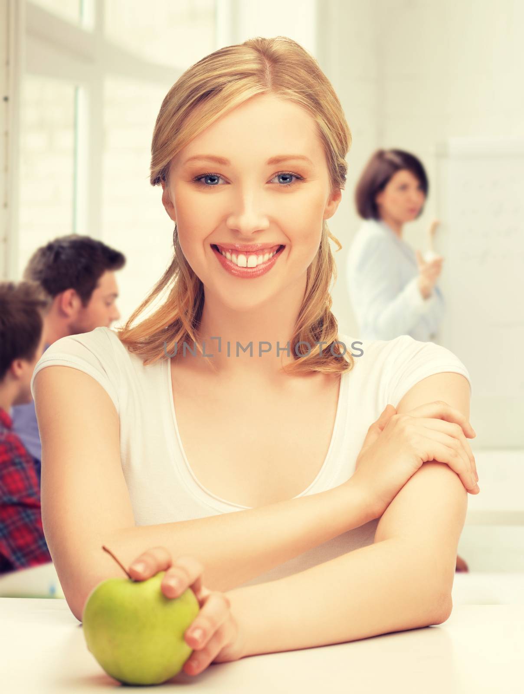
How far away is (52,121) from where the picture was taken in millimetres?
3896

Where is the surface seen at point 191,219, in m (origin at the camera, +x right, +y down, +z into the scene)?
(-0.08, -0.15, 1.06)

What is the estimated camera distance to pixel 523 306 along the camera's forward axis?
4020 millimetres

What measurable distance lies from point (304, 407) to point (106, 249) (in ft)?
6.74

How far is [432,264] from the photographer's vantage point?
375cm

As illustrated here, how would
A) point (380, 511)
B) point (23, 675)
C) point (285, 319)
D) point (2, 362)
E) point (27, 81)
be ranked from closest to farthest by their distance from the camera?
point (23, 675) < point (380, 511) < point (285, 319) < point (2, 362) < point (27, 81)

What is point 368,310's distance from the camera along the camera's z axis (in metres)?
3.68

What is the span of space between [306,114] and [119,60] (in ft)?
10.7

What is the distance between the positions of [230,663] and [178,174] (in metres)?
0.58

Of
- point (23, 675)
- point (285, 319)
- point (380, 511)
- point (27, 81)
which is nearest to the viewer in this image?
point (23, 675)

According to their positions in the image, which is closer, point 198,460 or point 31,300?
point 198,460

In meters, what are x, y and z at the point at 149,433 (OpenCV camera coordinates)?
(-0.14, 0.11, 1.14)

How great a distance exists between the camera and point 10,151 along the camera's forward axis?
335 centimetres

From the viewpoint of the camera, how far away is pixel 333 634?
0.81 m

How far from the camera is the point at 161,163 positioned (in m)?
1.11

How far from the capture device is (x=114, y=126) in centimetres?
413

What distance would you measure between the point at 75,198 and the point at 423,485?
3330 mm

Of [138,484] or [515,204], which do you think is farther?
[515,204]

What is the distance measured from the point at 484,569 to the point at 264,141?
8.62 ft

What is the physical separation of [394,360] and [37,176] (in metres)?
3.00

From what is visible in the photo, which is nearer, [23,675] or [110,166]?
[23,675]

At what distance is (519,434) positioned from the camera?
4.02 metres

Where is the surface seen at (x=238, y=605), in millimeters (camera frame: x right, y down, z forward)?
(-21, 225, 780)
